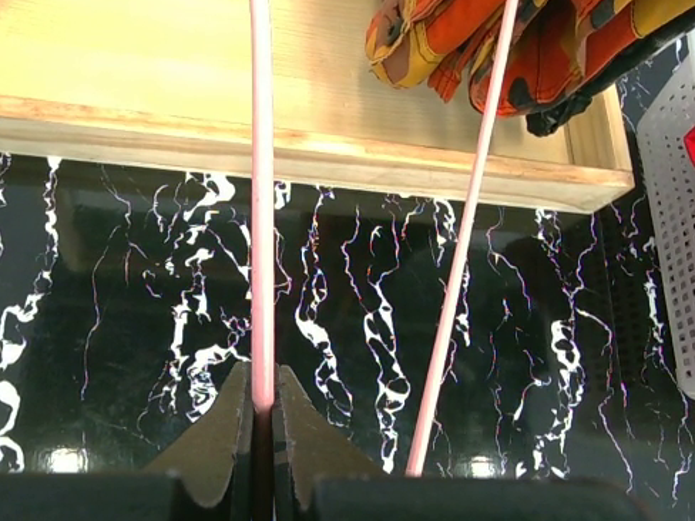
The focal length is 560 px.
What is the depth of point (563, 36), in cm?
30.3
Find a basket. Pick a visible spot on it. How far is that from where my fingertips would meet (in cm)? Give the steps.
Where the fingertips would meet: at (268, 374), depth ≈ 14.9 cm
Basket: at (690, 212), depth ≈ 45.6 cm
Forward = object depth − fingertip depth = 45.6 − 14.9 = 30.7 cm
Right of the fingertips ≈ 34.6 cm
Down from the fingertips ≈ -9.4 cm
Total distance = √(forward² + right² + down²) = √(30.7² + 34.6² + (-9.4)²) = 47.2 cm
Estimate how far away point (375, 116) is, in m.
0.485
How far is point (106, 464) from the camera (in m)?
0.371
